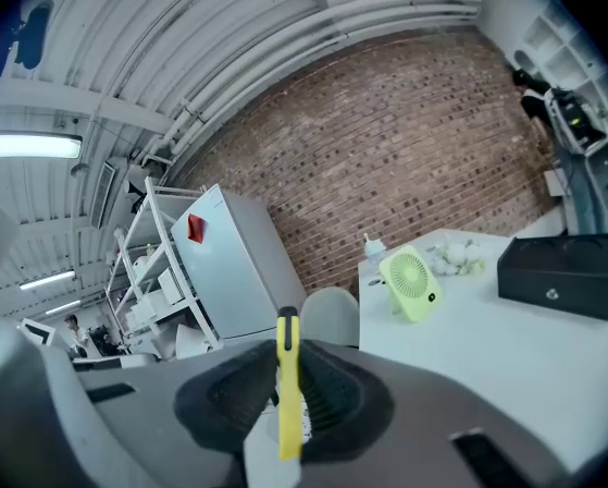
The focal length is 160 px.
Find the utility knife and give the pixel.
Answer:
(286, 402)

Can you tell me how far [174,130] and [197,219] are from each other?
1.100m

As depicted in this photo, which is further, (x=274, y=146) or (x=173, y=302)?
(x=274, y=146)

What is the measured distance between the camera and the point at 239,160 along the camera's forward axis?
1.413 m

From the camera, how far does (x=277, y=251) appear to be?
1.173 m

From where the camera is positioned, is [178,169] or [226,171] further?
[178,169]

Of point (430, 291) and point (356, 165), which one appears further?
point (356, 165)

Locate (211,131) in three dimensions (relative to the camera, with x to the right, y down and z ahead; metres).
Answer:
(-0.965, -1.241, 1.442)

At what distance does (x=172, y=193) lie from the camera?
1.190 metres

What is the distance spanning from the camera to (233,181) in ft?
4.769

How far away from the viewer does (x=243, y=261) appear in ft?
2.645

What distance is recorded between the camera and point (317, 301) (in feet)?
2.416

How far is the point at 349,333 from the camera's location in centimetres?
64.0

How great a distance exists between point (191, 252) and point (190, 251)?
0.012m

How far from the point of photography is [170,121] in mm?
1211

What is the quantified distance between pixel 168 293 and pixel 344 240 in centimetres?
147.6

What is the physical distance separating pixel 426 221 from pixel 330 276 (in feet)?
2.839

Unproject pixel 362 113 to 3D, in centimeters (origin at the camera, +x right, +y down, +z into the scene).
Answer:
(47.9, -103.6, 111.0)
